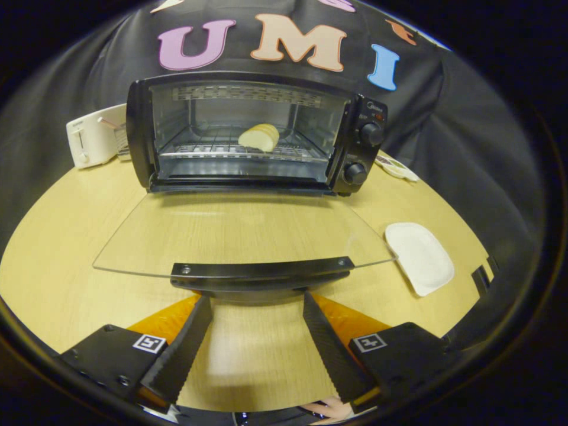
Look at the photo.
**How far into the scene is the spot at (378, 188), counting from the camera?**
0.419 m

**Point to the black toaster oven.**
(258, 132)

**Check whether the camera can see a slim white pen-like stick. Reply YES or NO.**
NO

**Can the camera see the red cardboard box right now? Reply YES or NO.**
NO

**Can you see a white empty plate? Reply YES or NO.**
YES

